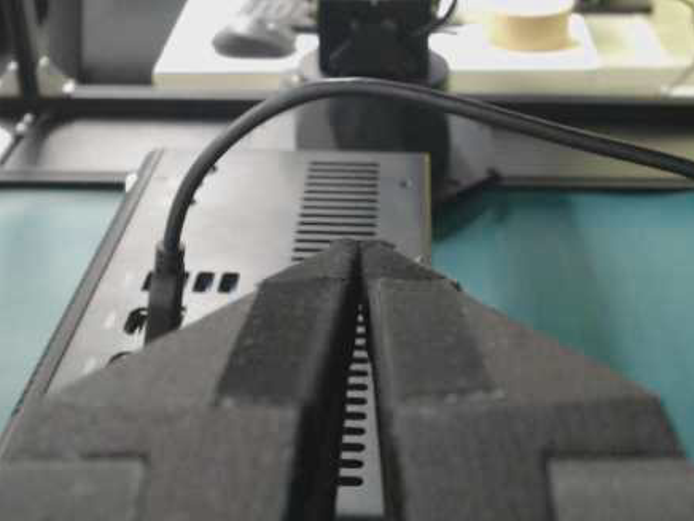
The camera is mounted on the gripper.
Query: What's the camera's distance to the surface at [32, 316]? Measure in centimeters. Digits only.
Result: 53.8
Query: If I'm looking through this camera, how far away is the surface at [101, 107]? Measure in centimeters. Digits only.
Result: 77.1
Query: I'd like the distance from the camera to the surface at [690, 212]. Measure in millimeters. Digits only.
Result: 626
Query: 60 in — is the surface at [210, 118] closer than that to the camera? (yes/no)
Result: Yes.
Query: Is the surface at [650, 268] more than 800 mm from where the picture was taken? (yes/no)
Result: No.
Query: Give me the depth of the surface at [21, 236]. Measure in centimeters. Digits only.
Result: 60.3
